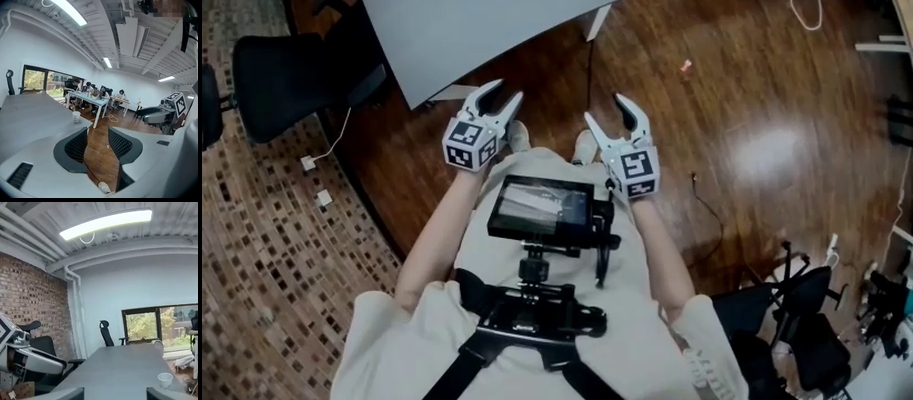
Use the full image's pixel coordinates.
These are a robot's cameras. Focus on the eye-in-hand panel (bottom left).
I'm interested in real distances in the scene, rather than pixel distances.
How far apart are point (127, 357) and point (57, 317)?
1929mm

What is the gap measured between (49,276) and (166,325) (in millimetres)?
3030

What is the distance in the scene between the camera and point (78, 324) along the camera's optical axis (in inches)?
102.52

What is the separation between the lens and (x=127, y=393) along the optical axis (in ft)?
1.39

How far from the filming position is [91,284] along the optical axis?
113.60 inches

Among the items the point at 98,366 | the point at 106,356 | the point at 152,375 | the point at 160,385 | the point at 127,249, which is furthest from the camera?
the point at 127,249

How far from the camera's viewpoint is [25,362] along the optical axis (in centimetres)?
18.3

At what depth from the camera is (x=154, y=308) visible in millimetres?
2531

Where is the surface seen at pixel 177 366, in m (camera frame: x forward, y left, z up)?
(1.510, -1.538, -1.203)

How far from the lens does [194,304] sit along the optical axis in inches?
88.17

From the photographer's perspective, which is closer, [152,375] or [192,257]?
[152,375]

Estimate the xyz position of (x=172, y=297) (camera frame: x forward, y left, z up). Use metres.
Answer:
(2.347, -1.762, 0.178)

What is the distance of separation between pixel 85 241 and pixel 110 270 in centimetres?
88.9

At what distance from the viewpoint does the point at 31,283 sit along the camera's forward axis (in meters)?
1.95

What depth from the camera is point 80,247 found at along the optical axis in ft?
8.87

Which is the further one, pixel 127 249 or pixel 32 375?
pixel 127 249

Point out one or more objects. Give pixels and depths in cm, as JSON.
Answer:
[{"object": "cup", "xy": [165, 380], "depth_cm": 34.8}]

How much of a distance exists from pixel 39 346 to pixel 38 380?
1.12 m
